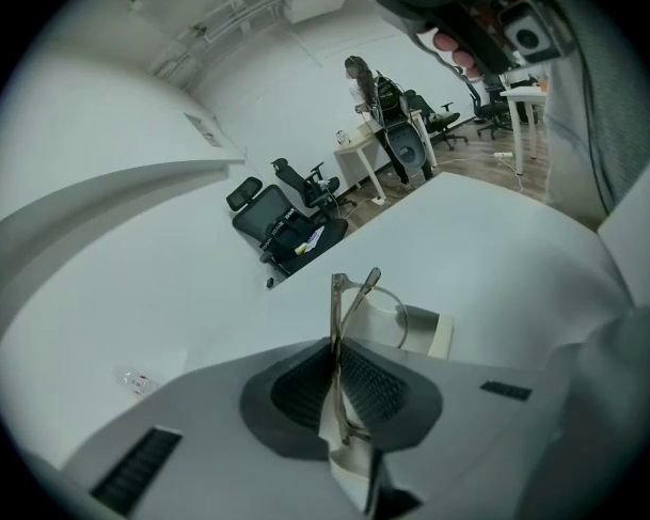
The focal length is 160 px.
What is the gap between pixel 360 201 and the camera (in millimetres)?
2318

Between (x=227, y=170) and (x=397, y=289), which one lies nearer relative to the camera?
(x=397, y=289)

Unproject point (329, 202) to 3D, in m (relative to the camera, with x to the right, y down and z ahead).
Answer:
(0.068, -0.977, 2.622)

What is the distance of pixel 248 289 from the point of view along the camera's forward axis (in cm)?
103.5

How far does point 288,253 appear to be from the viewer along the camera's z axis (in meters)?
1.254

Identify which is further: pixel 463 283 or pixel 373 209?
pixel 373 209

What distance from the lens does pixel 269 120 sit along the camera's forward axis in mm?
1913

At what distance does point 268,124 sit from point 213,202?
172.2cm

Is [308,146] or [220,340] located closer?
[220,340]

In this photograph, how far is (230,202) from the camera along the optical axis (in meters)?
1.275

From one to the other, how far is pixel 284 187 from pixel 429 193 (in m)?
2.633

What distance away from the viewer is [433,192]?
27.5 centimetres

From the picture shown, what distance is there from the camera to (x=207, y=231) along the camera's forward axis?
97.6 centimetres

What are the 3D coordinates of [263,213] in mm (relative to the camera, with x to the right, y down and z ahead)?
(-571, -431, 1400)

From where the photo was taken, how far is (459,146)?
1.675 m

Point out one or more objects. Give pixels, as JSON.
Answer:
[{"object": "glasses", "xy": [336, 315]}]

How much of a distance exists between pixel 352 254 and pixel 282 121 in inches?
108.61

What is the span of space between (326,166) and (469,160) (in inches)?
82.52
